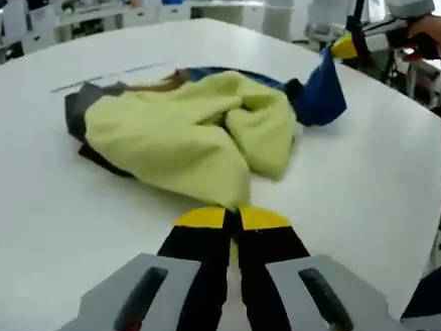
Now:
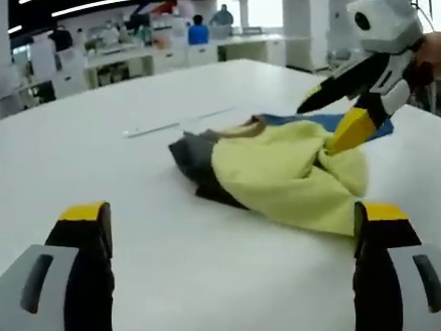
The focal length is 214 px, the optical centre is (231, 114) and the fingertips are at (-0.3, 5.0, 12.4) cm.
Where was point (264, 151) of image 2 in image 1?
[162, 107]
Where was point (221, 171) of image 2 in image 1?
[93, 126]
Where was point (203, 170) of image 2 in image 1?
[77, 124]
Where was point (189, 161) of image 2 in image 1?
[70, 115]
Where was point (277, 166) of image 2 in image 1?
[163, 123]
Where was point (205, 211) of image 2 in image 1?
[80, 172]
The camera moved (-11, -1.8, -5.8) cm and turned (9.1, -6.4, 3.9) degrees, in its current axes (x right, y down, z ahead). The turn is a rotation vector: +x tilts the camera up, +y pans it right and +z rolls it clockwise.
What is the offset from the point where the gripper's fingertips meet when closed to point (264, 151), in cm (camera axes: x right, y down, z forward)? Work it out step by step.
In image 1: (162, 107)
Lens distortion: small
With the camera's turn undone = (162, 107) rotated by (-9.1, 6.4, -3.9) degrees = (188, 145)
Parallax in x = 188 - 264 = -76 px
Pixels from centre = 188 - 231 = -43 px
Depth = (focal length · move right - pixels from centre · move ahead) / parallax = (214 · (-11) - (-43) · (-5.8)) / (-76) = (-2354 - 249.4) / (-76) = -2603.4 / (-76) = 34.3 cm
Right of the camera ≈ 5.3 cm
Down from the camera ≈ 6.1 cm
Offset = (right, down, depth) - fingertips = (5.3, 6.1, 34.3) - (-0.3, 5.0, 12.4) = (5.6, 1.1, 21.9) cm
Between the fingers? no
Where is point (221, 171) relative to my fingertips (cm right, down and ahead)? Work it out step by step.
In image 1: (93, 126)
Lens distortion: too large to triangulate
Depth by eye ≈ 25.1 cm
Right of the camera ≈ -1.3 cm
Down from the camera ≈ 6.8 cm
Offset = (right, down, depth) - fingertips = (-1.3, 6.8, 25.1) - (-0.3, 5.0, 12.4) = (-1.0, 1.8, 12.7) cm
Between the fingers? no
